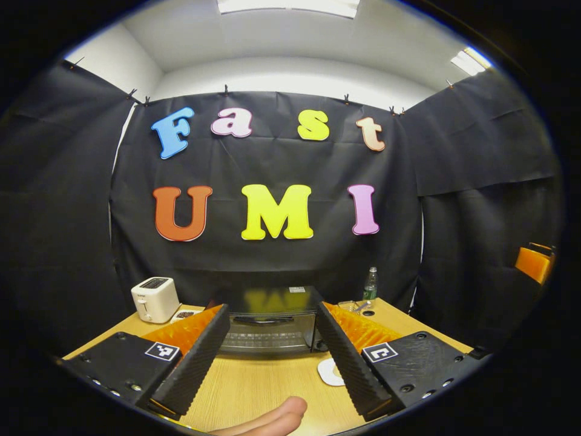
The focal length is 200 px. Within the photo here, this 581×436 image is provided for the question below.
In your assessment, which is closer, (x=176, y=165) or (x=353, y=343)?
(x=353, y=343)

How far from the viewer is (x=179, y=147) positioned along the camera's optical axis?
0.786m

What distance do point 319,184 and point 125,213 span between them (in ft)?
3.119

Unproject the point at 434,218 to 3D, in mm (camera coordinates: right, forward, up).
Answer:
(779, 827, 4)

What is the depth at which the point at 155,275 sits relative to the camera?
0.707 meters

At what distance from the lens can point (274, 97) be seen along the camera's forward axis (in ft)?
2.965

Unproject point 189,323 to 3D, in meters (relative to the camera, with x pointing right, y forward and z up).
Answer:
(-0.065, 0.097, -0.079)

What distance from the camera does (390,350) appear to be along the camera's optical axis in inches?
2.34

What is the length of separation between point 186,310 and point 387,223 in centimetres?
104.6

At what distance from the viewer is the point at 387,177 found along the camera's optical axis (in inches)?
36.40

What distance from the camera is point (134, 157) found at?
69.3 centimetres

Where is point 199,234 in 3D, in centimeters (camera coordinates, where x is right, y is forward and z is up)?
(-39.5, 77.1, -8.1)

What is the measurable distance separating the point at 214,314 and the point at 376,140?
1.190 m

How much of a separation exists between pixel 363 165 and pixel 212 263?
36.62 inches

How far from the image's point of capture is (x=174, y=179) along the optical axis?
77.8 cm

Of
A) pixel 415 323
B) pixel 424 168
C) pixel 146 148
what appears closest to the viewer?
pixel 415 323

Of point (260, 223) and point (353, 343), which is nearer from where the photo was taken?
point (353, 343)

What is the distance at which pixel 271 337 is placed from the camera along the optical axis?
380 millimetres

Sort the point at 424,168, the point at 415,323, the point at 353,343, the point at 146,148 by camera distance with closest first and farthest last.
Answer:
the point at 353,343 < the point at 415,323 < the point at 146,148 < the point at 424,168

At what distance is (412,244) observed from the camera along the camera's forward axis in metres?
0.917

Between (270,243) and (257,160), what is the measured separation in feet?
1.437

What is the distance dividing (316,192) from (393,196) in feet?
1.422
